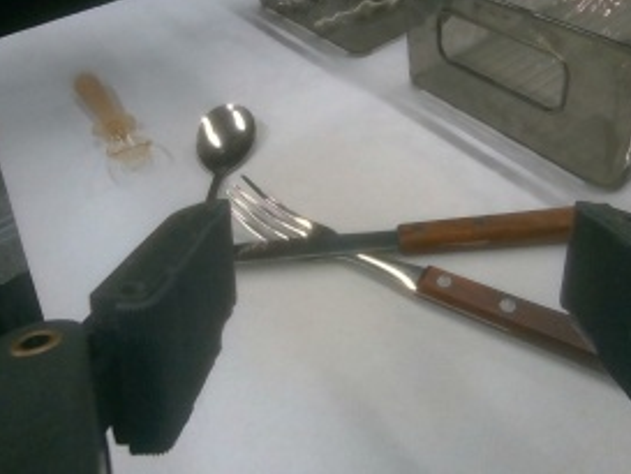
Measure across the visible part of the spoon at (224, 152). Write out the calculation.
Physical size ≈ 3.0 cm
Endpoints: (197, 152), (248, 152)
Size in pixels = 248 - 197 = 51 px
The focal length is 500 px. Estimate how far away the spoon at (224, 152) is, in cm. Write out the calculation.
Depth = focal length × physical size / size in pixels = 500 × 3.0 / 51 = 29.4 cm
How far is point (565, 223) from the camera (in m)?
0.22
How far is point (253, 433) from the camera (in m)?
0.18
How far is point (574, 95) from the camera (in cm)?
22.6
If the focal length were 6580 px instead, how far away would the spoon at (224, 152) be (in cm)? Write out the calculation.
Depth = focal length × physical size / size in pixels = 6580 × 3.0 / 51 = 387.1 cm
